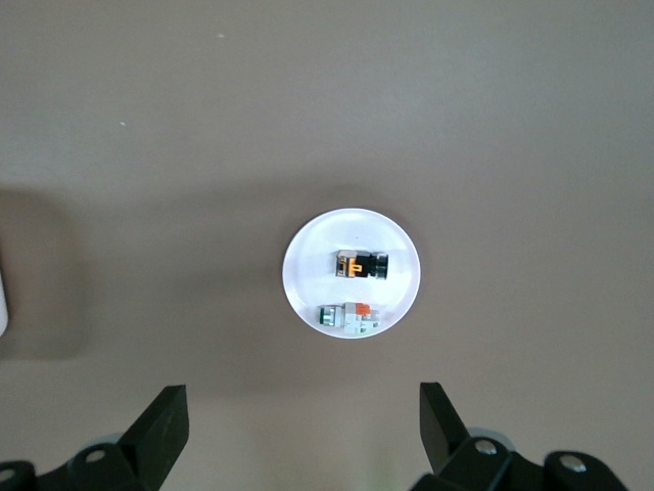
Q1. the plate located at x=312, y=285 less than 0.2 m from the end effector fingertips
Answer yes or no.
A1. no

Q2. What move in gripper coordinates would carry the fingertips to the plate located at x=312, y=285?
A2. left 0.009 m, down 0.039 m, forward 0.387 m

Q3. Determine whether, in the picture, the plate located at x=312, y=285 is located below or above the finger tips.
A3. above

